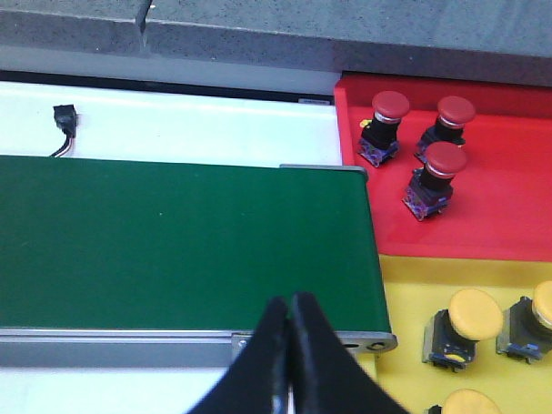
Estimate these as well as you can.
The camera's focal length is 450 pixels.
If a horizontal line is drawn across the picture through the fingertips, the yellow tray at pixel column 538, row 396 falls below it.
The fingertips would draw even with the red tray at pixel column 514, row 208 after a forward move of 34.7 cm.
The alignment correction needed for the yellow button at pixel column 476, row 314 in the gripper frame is 12.5 cm right and 10.7 cm down.
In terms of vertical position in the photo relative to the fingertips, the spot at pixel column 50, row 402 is further down.
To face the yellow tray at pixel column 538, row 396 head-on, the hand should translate 19.3 cm right and 19.3 cm down.
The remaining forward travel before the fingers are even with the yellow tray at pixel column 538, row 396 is 18.5 cm.
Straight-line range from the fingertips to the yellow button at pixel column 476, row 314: 23.5 cm.
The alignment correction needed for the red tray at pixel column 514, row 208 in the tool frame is 23.1 cm right and 9.6 cm down.
